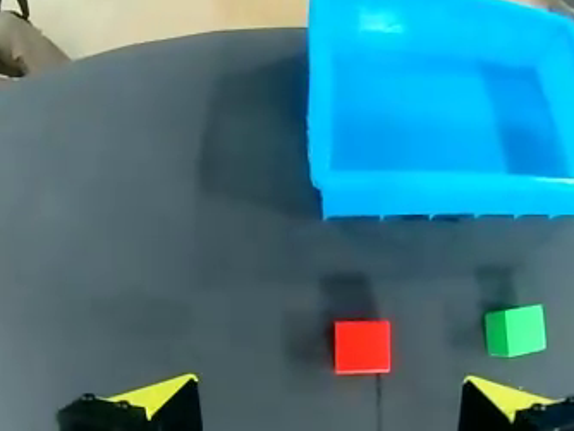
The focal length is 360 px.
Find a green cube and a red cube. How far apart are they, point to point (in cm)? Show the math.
Green cube: at (516, 328), depth ≈ 19.6 cm
Red cube: at (360, 340), depth ≈ 19.4 cm
Gap in the image plane ≈ 9.7 cm
Depth gap = 19.6 - 19.4 = 0.2 cm
Total distance = sqrt(gap in the image plane^2 + depth gap^2) = sqrt(9.7^2 + 0.2^2) = 9.7 cm
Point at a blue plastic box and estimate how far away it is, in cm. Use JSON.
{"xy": [459, 103], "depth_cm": 26.0}
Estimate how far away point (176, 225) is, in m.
0.234
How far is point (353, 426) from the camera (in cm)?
20.7
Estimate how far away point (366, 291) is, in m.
0.228
